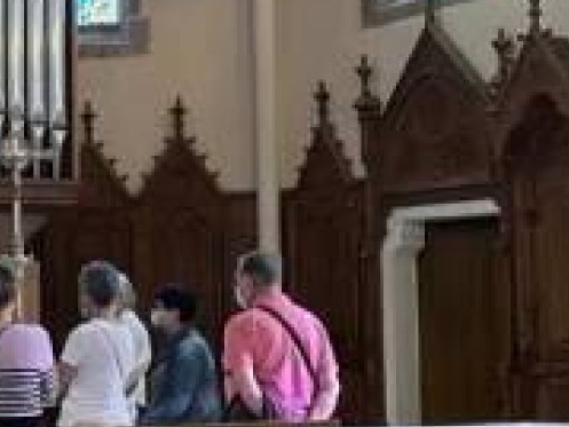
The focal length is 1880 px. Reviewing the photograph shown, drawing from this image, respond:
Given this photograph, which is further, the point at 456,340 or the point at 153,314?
the point at 456,340

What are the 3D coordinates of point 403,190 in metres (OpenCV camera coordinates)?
(0.63, -0.12, 10.22)

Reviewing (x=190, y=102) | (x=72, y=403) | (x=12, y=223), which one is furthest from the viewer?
(x=190, y=102)

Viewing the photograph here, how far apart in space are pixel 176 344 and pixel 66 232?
464 cm

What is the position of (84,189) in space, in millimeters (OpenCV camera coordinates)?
(-1152, -139, 10807)

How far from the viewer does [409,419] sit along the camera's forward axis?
1035 centimetres

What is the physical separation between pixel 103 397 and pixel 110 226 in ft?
16.0

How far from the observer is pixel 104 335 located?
611 cm

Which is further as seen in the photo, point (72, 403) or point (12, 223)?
point (12, 223)

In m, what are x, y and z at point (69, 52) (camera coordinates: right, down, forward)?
(-1.09, -0.82, 9.51)

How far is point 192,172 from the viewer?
10.9m

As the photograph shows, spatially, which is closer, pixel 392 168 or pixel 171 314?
pixel 171 314

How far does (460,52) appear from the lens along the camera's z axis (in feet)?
32.8

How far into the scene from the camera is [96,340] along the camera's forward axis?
6.09 meters

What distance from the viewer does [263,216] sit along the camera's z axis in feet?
35.5

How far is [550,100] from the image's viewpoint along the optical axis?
30.3ft

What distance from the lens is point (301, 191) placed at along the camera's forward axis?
10.8 meters

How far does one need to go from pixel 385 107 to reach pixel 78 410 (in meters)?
4.65

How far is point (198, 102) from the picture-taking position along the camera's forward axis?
436 inches

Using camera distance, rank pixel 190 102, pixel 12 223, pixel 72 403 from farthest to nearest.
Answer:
1. pixel 190 102
2. pixel 12 223
3. pixel 72 403

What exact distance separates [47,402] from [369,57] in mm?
5155

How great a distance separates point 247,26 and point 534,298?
270 cm

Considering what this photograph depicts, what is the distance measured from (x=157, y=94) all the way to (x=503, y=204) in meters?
2.42
